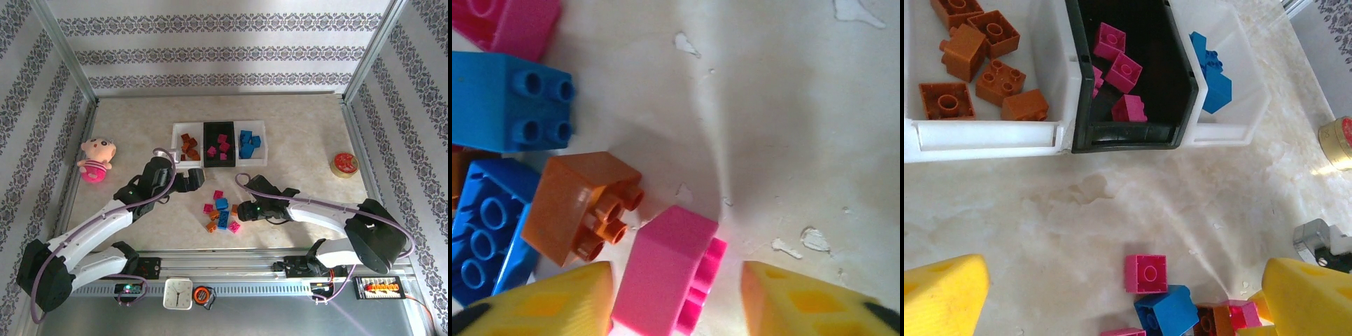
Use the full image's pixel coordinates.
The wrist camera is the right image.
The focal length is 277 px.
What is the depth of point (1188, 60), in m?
0.27
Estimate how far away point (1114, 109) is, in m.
0.30
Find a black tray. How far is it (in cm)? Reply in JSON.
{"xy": [1128, 138], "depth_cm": 26.2}
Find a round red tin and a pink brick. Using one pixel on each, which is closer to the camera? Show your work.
Round red tin: at (1338, 144), depth ≈ 48.7 cm
Pink brick: at (1145, 273), depth ≈ 23.9 cm
Comparison: 23.9 < 48.7
Closer: pink brick
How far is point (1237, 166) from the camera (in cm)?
37.7
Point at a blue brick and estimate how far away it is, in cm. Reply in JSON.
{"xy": [1166, 312], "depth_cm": 22.4}
